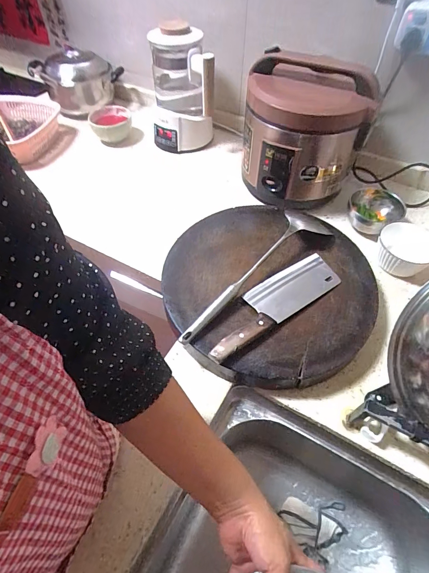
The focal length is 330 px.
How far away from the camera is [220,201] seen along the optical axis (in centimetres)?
102.2

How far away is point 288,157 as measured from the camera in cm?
65.9

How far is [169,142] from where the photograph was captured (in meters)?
0.869

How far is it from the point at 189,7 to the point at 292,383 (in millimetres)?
865

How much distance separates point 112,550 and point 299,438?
364mm

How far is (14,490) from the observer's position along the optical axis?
214 millimetres

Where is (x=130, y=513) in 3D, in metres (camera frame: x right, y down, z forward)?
(-0.109, 0.293, 0.426)

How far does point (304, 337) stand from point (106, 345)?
0.340 meters

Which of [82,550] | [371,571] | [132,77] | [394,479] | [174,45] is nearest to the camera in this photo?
[82,550]

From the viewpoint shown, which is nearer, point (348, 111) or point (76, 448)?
point (76, 448)

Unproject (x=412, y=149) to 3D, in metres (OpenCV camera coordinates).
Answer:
(0.499, -0.344, 0.829)

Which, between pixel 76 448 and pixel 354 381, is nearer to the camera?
pixel 76 448

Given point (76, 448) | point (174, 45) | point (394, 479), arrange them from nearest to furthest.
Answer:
point (76, 448) → point (394, 479) → point (174, 45)

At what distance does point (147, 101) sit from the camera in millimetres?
1008

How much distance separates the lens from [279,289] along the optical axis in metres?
0.578

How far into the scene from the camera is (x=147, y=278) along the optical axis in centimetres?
66.7

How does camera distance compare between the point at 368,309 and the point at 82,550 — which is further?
the point at 368,309

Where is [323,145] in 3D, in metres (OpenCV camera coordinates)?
(0.211, -0.273, 0.640)

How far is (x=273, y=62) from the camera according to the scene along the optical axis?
2.132 ft

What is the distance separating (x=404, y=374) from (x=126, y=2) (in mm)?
1054

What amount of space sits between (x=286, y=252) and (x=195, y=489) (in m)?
0.423

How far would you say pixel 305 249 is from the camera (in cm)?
63.5

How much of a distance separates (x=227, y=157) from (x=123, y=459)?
29.76 inches
